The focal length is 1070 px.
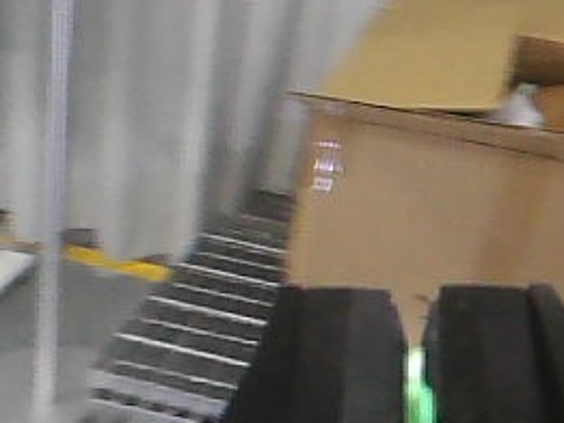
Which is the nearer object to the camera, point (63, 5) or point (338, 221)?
point (338, 221)

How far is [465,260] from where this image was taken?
1.285 m

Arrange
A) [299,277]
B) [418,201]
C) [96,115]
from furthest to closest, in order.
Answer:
[96,115] > [299,277] > [418,201]

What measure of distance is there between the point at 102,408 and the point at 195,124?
57.4 centimetres

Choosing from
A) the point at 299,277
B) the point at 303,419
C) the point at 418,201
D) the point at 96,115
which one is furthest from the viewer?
the point at 96,115

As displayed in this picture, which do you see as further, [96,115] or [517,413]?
[96,115]

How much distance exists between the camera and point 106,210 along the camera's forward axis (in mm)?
2102

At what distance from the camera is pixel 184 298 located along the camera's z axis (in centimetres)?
172.5

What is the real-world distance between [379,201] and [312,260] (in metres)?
0.124

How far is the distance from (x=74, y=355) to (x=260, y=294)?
343 mm

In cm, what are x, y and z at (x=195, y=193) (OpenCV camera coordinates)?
(-15.5, -3.5, 197.9)

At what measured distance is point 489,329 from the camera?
11.3 centimetres

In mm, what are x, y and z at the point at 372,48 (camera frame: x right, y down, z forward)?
(118, -216, 1405)

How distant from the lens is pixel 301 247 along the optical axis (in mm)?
1329

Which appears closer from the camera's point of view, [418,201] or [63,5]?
[418,201]

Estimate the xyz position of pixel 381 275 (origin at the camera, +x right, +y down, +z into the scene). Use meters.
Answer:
(0.122, 0.078, 1.326)

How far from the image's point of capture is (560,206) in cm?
121.8

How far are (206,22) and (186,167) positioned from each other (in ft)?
0.911

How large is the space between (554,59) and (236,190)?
2.369 feet

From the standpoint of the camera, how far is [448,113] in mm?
1156

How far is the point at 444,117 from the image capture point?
1.127m

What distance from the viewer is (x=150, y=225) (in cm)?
209.9

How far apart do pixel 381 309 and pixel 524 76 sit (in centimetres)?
153.4
